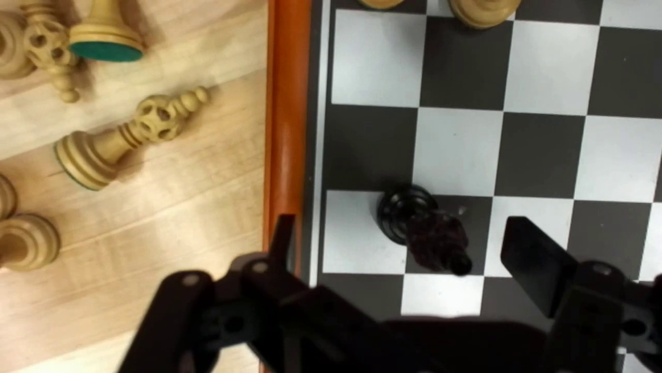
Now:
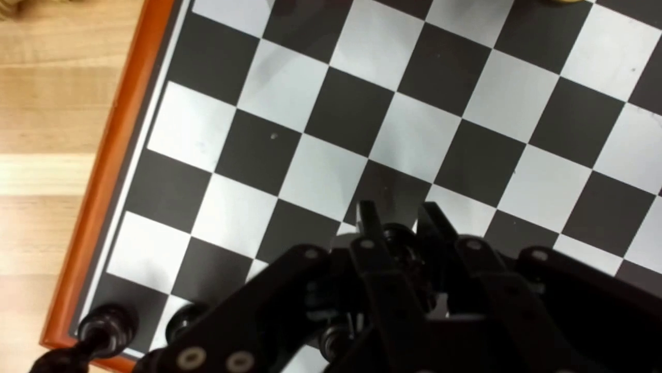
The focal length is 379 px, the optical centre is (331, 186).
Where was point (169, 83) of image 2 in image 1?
[328, 192]
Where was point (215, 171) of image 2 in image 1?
[405, 270]
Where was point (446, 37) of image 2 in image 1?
[629, 35]
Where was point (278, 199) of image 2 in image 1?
[484, 277]
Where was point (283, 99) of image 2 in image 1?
[462, 166]
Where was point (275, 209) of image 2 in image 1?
[484, 288]
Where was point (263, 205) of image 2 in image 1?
[469, 290]
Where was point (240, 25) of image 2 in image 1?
[391, 101]
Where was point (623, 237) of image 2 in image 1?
out of view
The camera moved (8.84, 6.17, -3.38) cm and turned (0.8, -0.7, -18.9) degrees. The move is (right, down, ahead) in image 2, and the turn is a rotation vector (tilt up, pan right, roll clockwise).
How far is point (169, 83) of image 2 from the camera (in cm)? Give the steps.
Same point in image 1: (328, 192)
Lens distortion: small
With the camera's turn undone = (328, 192) rotated by (-0.8, 0.7, 18.9) degrees = (330, 197)
Shift in x = 330 - 169 = 161 px
Pixels from centre = 330 - 331 = -1 px
Depth = (focal length * move right - pixels from centre * move ahead) / shift = (379 * 8.84 - (-1) * (-3.38)) / 161 = (3350.36 - 3.38) / 161 = 3346.98 / 161 = 20.8 cm
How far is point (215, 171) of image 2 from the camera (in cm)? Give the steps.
Same point in image 1: (405, 270)
Lens distortion: small
With the camera's turn undone = (405, 270) rotated by (-0.8, 0.7, 18.9) degrees = (378, 296)
Shift in x = 378 - 215 = 163 px
Pixels from centre = 378 - 331 = 47 px
Depth = (focal length * move right - pixels from centre * move ahead) / shift = (379 * 8.84 - 47 * (-3.38)) / 163 = (3350.36 - (-158.86)) / 163 = 3509.22 / 163 = 21.5 cm
